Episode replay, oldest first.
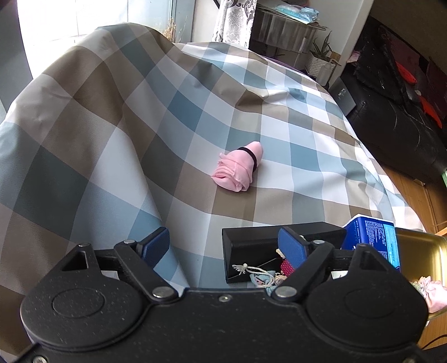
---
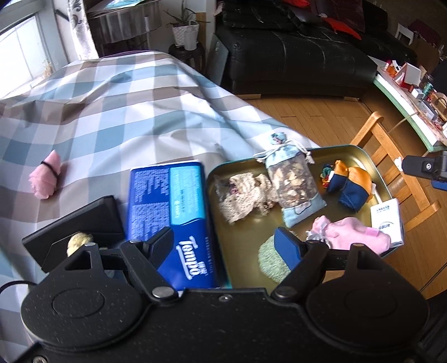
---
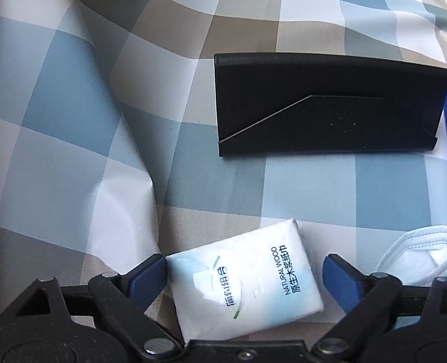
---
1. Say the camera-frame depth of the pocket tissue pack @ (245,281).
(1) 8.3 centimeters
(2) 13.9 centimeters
2
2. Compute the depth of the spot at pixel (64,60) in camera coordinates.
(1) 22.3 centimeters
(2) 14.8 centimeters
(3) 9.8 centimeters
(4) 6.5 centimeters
2
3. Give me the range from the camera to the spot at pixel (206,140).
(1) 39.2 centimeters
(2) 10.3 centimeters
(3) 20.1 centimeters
3
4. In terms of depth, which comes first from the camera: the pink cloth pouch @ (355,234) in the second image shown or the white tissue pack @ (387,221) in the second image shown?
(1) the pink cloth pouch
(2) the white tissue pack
1
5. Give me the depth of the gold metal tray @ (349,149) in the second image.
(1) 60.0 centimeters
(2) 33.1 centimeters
2
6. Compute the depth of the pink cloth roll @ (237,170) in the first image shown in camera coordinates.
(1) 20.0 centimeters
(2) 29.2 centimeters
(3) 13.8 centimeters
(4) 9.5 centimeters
2
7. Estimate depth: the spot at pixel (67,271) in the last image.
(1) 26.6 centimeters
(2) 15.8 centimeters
2
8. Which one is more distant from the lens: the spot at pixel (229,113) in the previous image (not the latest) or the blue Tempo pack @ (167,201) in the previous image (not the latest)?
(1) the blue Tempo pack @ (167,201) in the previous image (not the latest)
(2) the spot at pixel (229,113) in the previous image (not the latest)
2
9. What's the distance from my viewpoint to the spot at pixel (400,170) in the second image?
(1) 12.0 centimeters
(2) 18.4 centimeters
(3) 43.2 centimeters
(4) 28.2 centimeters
4
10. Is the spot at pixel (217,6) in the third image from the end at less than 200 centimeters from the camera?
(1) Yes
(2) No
1
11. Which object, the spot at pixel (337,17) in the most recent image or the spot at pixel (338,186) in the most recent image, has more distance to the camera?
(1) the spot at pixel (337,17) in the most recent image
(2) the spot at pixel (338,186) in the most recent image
1
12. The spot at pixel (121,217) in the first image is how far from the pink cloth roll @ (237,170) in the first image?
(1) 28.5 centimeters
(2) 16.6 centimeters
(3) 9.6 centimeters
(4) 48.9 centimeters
2
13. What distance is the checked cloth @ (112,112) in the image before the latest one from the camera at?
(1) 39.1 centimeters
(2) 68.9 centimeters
1
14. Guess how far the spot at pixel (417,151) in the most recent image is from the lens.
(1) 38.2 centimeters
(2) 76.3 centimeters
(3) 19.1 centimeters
3
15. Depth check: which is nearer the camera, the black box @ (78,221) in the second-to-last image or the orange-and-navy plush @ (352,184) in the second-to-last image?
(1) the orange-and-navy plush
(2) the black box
2
